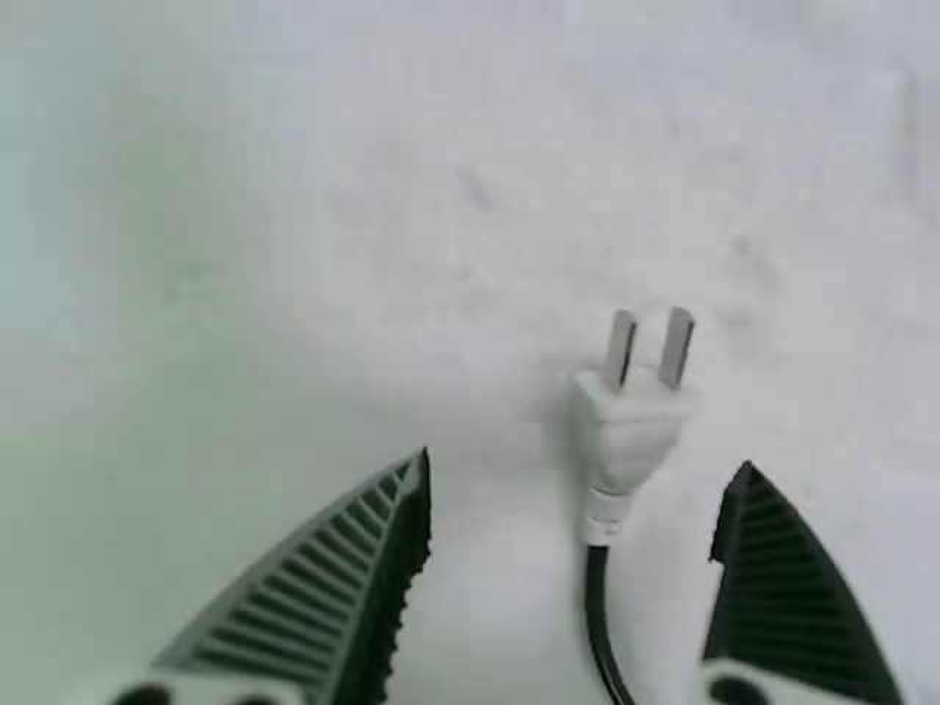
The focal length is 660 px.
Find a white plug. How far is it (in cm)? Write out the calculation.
Position in the image: (632, 414)
Edge pixels: (575, 428), (682, 426)
Apparent size = √((682 − 575)² + (428 − 426)²) = 107 px
Real size ≈ 2.2 cm
Distance from the camera = focal length × real size / apparent size = 660 × 2.2 / 107 = 13.6 cm
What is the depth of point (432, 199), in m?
0.144
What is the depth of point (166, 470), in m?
0.177
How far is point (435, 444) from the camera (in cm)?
15.9
